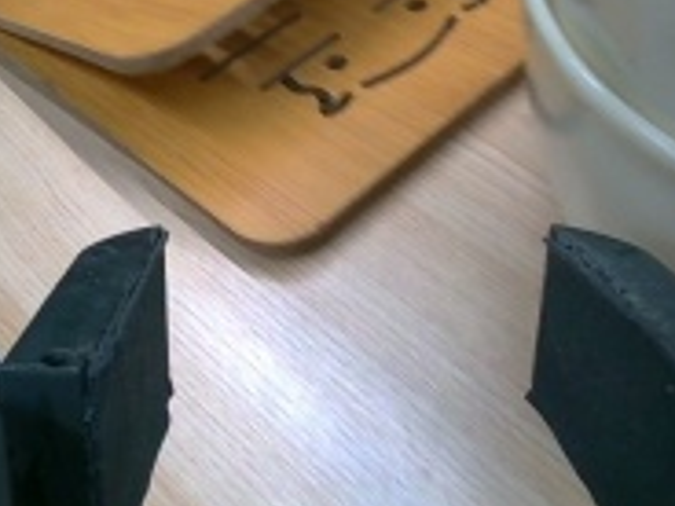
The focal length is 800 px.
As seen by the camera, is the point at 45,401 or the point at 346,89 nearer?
the point at 45,401

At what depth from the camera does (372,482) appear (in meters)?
0.145

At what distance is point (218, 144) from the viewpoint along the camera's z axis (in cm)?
19.0

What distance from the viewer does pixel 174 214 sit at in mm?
187

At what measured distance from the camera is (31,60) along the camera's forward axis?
0.217 m

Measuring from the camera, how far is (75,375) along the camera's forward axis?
0.068 m

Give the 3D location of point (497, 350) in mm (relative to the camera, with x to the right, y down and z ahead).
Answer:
(31, 19, 160)

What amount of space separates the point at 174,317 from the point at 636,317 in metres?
0.111

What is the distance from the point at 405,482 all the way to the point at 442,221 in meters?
0.061

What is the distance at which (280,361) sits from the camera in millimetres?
161

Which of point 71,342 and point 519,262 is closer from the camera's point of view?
point 71,342

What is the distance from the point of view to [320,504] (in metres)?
0.143

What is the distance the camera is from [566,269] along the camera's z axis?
9.3cm

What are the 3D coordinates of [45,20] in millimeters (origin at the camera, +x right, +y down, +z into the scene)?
(-74, -59, 196)

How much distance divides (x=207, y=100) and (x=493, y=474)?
11.3 centimetres

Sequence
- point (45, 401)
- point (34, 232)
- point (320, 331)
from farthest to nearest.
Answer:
point (34, 232)
point (320, 331)
point (45, 401)

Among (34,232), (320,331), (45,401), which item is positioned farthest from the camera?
(34,232)

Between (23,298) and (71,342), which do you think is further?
(23,298)

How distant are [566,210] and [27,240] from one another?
12.2cm

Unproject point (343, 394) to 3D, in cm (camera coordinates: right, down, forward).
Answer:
(0.1, 2.7, 15.6)

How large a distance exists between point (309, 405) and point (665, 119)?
0.278 feet

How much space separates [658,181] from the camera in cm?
9.5

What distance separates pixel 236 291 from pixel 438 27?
91 mm
